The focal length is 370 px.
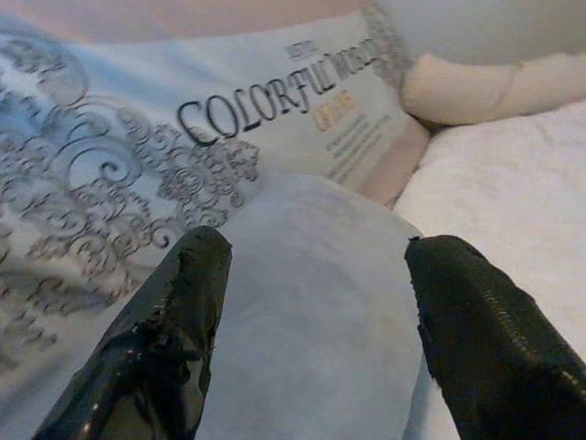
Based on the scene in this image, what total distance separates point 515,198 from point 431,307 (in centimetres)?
59.9

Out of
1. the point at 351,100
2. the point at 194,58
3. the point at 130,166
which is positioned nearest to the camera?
the point at 130,166

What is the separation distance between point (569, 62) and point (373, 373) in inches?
39.46

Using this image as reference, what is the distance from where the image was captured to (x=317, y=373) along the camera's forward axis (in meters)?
0.231

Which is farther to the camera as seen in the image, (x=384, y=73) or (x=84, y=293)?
(x=384, y=73)

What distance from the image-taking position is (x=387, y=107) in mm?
873

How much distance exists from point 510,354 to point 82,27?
0.429m

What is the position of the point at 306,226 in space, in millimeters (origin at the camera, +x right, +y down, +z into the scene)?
(12, 8, 330)

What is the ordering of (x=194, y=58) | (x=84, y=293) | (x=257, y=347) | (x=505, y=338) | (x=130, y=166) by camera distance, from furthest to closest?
(x=194, y=58) → (x=130, y=166) → (x=84, y=293) → (x=257, y=347) → (x=505, y=338)

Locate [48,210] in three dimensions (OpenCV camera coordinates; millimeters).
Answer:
(-189, -6, 287)

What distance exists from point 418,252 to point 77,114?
1.096ft

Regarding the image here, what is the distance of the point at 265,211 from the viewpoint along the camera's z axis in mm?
340

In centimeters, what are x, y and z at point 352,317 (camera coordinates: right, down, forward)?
(4.3, 7.3, 27.1)

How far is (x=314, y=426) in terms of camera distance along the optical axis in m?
0.210

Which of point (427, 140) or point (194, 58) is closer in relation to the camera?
point (194, 58)

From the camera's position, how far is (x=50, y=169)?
0.298 metres

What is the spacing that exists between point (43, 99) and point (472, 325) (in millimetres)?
359

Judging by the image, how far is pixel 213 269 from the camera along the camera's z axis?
90mm

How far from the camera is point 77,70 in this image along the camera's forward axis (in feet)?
1.108

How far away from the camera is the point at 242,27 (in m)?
0.545

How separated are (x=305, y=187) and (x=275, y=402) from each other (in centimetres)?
21.8

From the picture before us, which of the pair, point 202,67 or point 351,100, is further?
point 351,100

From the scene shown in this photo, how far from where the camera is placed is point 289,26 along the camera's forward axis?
64.9 centimetres
